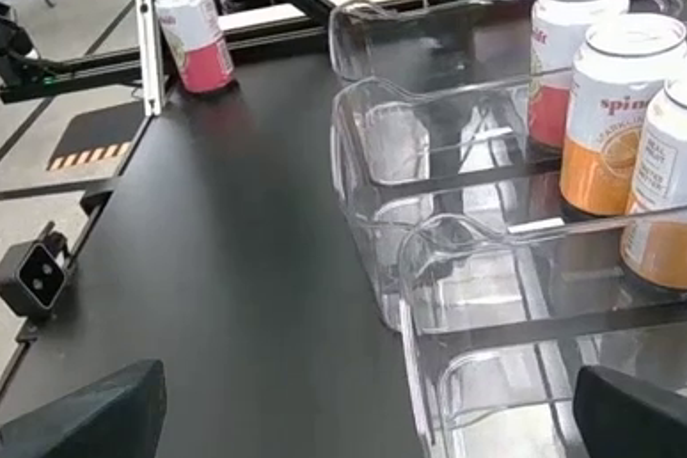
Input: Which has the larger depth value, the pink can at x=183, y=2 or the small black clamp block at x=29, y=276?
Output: Checking the pink can at x=183, y=2 against the small black clamp block at x=29, y=276, the farther from the camera turns out to be the pink can.
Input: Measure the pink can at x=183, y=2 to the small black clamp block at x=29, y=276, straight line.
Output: Straight-line distance, the pink can at x=183, y=2 to the small black clamp block at x=29, y=276: 38.5 centimetres.
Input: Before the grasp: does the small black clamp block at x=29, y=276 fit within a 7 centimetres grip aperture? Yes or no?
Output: yes
